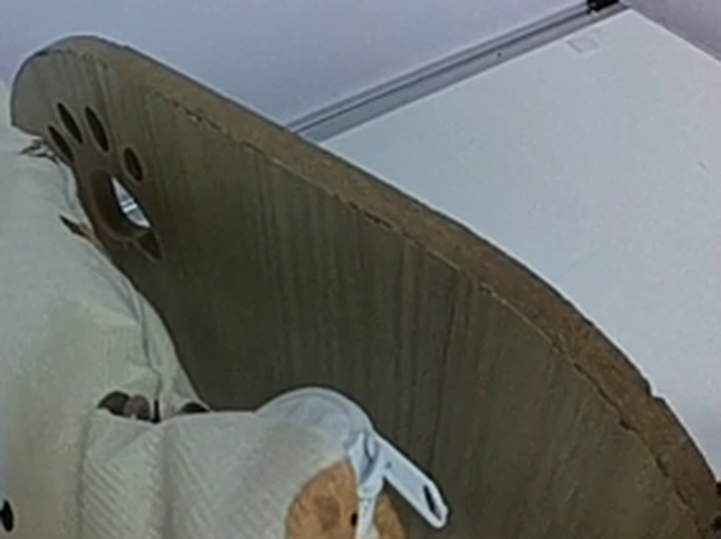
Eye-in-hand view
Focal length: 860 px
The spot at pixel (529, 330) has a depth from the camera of 20.4 cm.
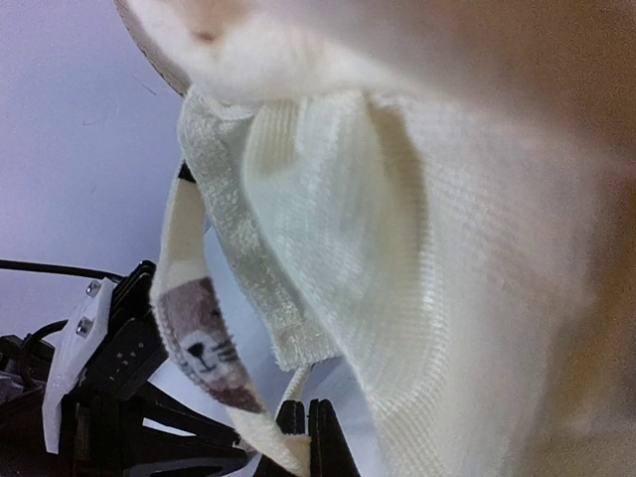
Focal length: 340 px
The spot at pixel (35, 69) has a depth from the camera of 31.3 cm.
